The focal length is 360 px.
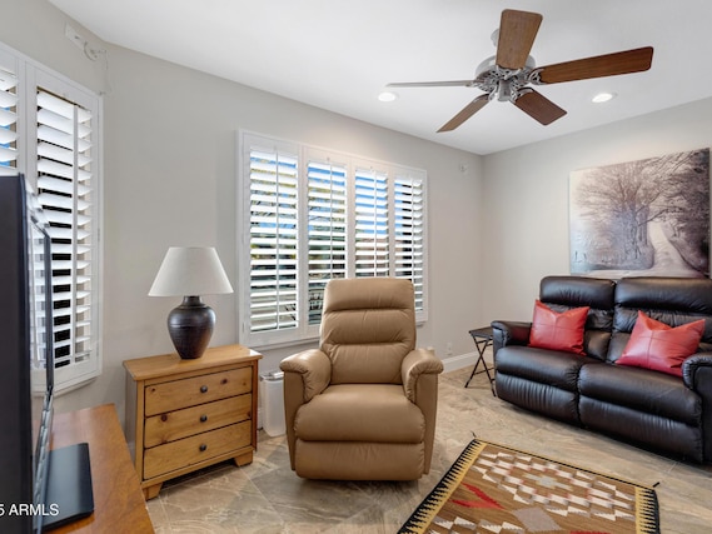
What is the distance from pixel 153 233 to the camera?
7.96 feet

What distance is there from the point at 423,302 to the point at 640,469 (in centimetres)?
222

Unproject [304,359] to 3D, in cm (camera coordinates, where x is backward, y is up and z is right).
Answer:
(-216, -55, -30)

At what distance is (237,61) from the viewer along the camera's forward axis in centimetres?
248

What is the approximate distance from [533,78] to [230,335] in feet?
8.43

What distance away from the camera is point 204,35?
7.22ft

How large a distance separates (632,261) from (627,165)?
908 mm

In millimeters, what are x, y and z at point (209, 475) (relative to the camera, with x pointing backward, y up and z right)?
(-2211, -1258, -876)

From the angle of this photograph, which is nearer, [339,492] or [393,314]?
[339,492]

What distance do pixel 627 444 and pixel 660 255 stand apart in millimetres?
1683

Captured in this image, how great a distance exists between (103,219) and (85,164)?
321 mm

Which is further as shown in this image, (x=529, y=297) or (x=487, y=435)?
(x=529, y=297)

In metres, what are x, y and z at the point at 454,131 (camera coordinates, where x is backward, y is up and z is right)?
(-3.76, 1.43, 1.05)

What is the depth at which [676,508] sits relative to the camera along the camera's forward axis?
1818 mm

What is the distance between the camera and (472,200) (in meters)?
4.52

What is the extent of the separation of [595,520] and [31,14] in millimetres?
3710

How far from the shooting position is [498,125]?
3.53m

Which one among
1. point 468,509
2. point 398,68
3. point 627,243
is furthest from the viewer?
point 627,243

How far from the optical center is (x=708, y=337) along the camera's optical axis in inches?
98.3

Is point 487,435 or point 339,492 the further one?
point 487,435

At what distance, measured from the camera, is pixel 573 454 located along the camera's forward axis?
2.36 meters

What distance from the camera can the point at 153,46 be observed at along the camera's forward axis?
2319mm

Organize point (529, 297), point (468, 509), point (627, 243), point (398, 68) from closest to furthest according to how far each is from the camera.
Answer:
point (468, 509)
point (398, 68)
point (627, 243)
point (529, 297)
